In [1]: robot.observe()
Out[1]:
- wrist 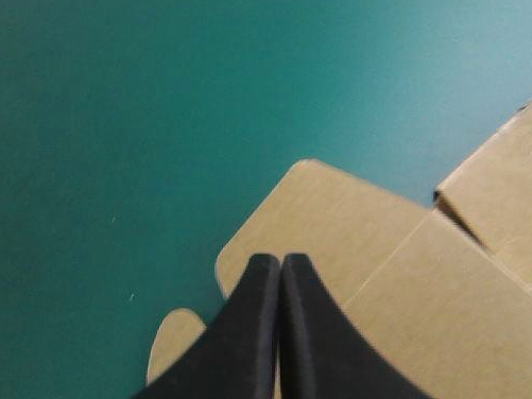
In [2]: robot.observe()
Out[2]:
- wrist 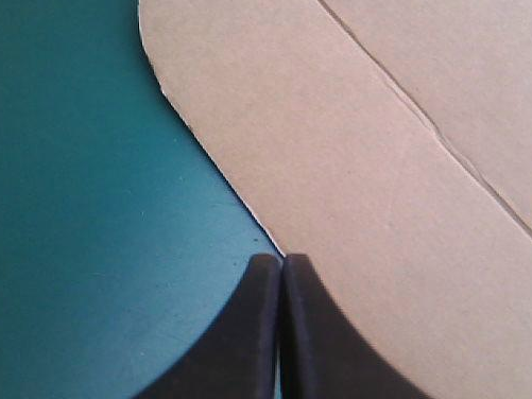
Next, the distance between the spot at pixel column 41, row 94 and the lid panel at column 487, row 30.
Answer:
0.236m
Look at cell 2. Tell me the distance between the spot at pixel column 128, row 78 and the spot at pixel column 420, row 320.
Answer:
0.195m
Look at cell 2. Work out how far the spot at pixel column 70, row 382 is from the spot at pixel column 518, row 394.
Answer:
0.193m
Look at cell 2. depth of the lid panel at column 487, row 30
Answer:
0.256m
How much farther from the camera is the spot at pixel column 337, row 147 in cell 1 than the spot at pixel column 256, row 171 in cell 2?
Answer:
0.229m
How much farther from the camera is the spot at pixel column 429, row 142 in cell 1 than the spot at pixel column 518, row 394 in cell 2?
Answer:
0.237m
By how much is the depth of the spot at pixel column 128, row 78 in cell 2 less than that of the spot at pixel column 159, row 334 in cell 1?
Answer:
0.168m
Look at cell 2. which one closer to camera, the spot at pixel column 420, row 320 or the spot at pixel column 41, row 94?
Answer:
The spot at pixel column 420, row 320
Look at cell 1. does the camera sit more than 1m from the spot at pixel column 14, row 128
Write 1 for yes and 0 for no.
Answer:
0
